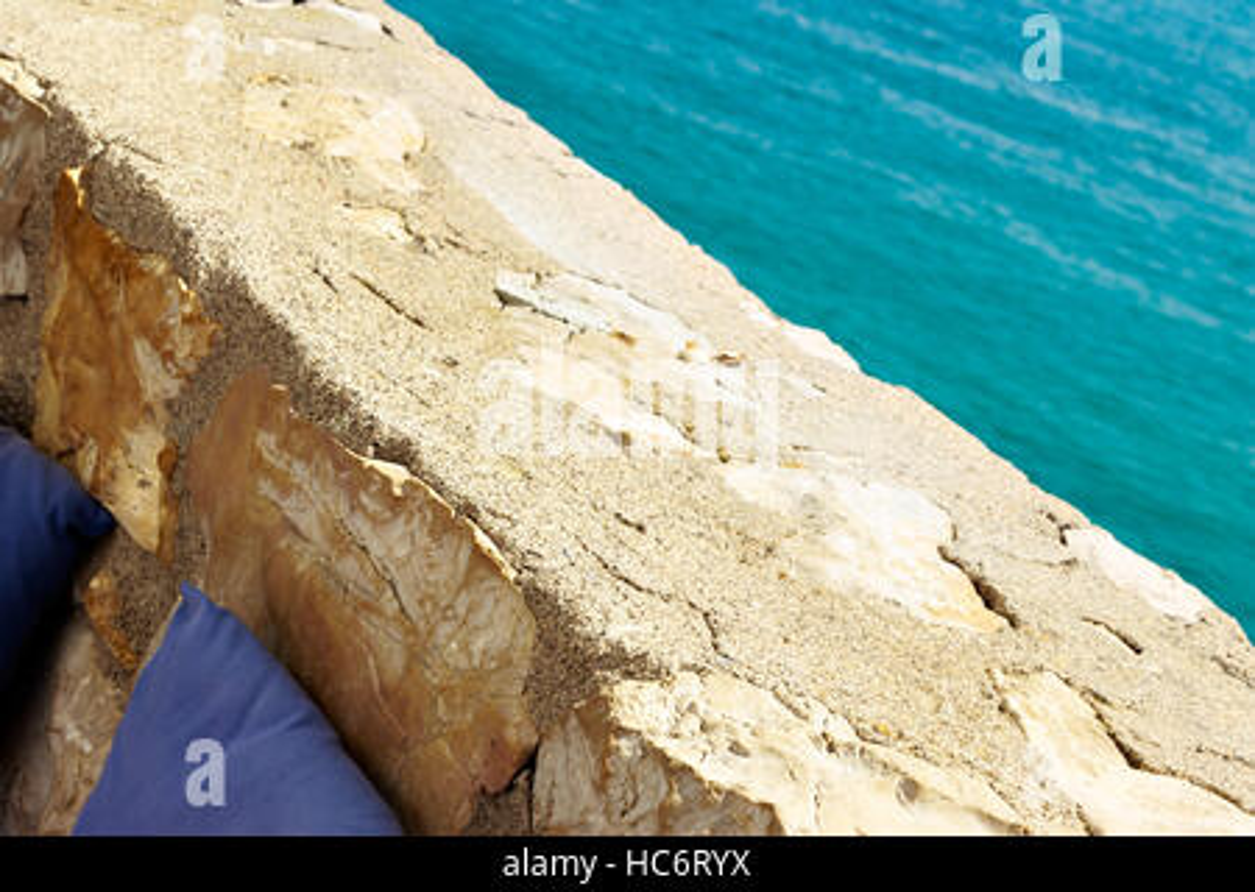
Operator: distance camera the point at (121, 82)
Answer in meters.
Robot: That's 1.919m.
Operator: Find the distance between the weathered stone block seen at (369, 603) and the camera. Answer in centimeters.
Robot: Maybe 153.0cm.
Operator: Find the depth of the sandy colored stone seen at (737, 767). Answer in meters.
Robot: Depth: 1.319m.
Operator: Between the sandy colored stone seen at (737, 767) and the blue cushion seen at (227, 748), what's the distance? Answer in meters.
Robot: 0.382m
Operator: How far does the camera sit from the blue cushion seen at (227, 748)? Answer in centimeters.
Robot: 145.3cm or so.
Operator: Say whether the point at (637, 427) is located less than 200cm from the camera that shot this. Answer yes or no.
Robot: yes
